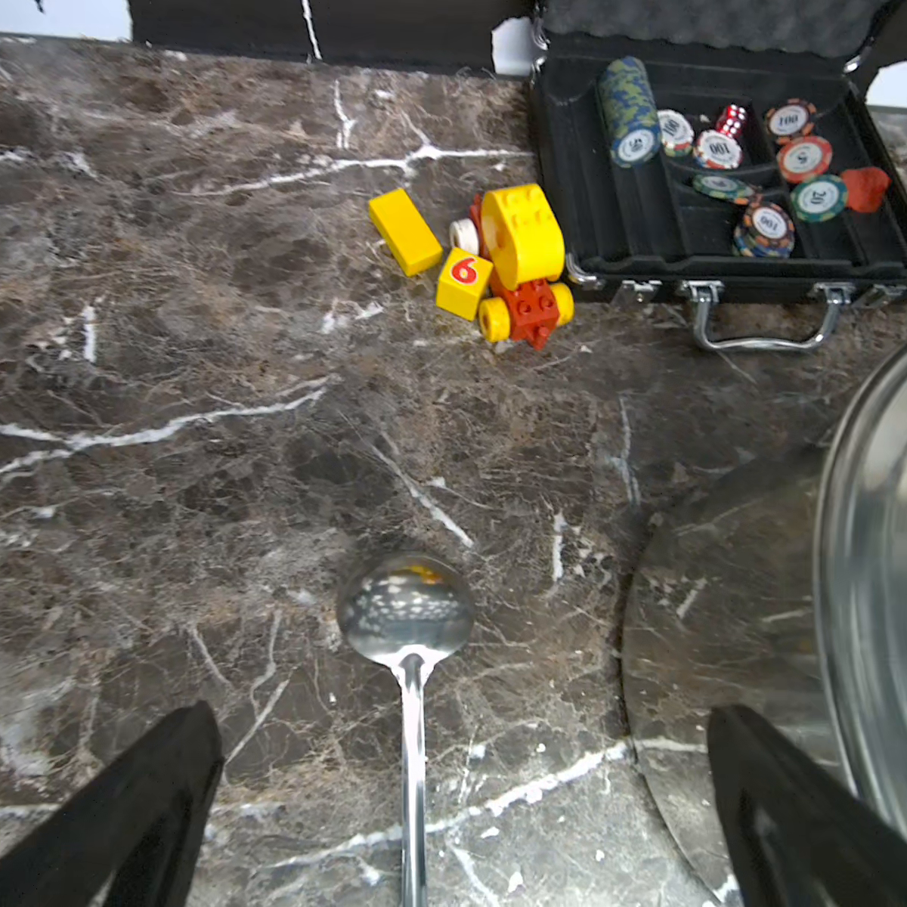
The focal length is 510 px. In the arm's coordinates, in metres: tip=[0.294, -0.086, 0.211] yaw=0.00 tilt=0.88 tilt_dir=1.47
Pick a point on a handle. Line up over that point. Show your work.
Handle: at (414, 669)
Spot straight below the gripper: (419, 695)
Gap right in the image: about -0.003 m
Gap up in the image: about 0.011 m
Image right, in the arm's axes = (cos(yaw), sin(yaw)) = (cos(0.00), sin(0.00)) = (1.000, 0.000)
Image up, in the arm's axes = (-sin(yaw), cos(yaw)) = (0.000, 1.000)
Move = gap right * image right + gap up * image up = -0.003 * (1.000, 0.000) + 0.011 * (0.000, 1.000) = (-0.003, 0.011) m
New position = tip + move = (0.294, -0.086) + (-0.003, 0.011) = (0.291, -0.075) m
Length of the move = sqrt((-0.003)^2 + 0.011^2) = 0.011 m
Lined up already (within 0.02 m)? 0.011 < 0.02, so yes
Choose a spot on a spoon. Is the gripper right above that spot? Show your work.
Spoon: at (404, 609)
Spot straight below the gripper: (419, 695)
Gap right in the image: about -0.009 m
Gap up in the image: about 0.036 m
Image right, in the arm's axes = (cos(yaw), sin(yaw)) = (cos(0.00), sin(0.00)) = (1.000, 0.000)
Image up, in the arm's axes = (-sin(yaw), cos(yaw)) = (0.000, 1.000)
Move = gap right * image right + gap up * image up = -0.009 * (1.000, 0.000) + 0.036 * (0.000, 1.000) = (-0.009, 0.036) m
New position = tip + move = (0.294, -0.086) + (-0.009, 0.036) = (0.285, -0.050) m
Length of the move = sqrt((-0.009)^2 + 0.036^2) = 0.037 m
Lined up (within 0.02 m)? 0.037 >= 0.02, so no
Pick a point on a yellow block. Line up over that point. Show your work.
Yellow block: at (409, 237)
Spot straight below the gripper: (419, 695)
Gap right in the image: about -0.015 m
Gap up in the image: about 0.276 m
Image right, in the arm's axes = (cos(yaw), sin(yaw)) = (cos(0.00), sin(0.00)) = (1.000, 0.000)
Image up, in the arm's axes = (-sin(yaw), cos(yaw)) = (0.000, 1.000)
Move = gap right * image right + gap up * image up = -0.015 * (1.000, 0.000) + 0.276 * (0.000, 1.000) = (-0.015, 0.276) m
New position = tip + move = (0.294, -0.086) + (-0.015, 0.276) = (0.279, 0.190) m
Length of the move = sqrt((-0.015)^2 + 0.276^2) = 0.276 m
Lined up already (within 0.02 m)? 0.276 >= 0.02, so no
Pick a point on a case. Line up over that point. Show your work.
Case: at (646, 234)
Spot straight below the gripper: (419, 695)
Gap right in the image: about 0.168 m
Gap up in the image: about 0.303 m
Image right, in the arm's axes = (cos(yaw), sin(yaw)) = (cos(0.00), sin(0.00)) = (1.000, 0.000)
Image up, in the arm's axes = (-sin(yaw), cos(yaw)) = (0.000, 1.000)
Move = gap right * image right + gap up * image up = 0.168 * (1.000, 0.000) + 0.303 * (0.000, 1.000) = (0.168, 0.303) m
New position = tip + move = (0.294, -0.086) + (0.168, 0.303) = (0.462, 0.217) m
Length of the move = sqrt(0.168^2 + 0.303^2) = 0.346 m
Lined up already (within 0.02 m)? 0.346 >= 0.02, so no
